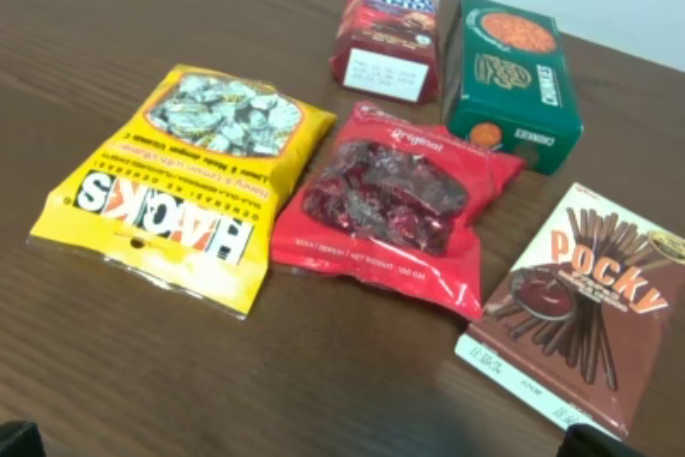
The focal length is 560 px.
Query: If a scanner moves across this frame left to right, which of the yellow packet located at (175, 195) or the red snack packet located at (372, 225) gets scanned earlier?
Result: the yellow packet
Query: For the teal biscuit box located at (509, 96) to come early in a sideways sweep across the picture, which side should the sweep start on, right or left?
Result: right
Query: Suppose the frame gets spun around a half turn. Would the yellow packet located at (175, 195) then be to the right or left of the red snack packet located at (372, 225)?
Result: right
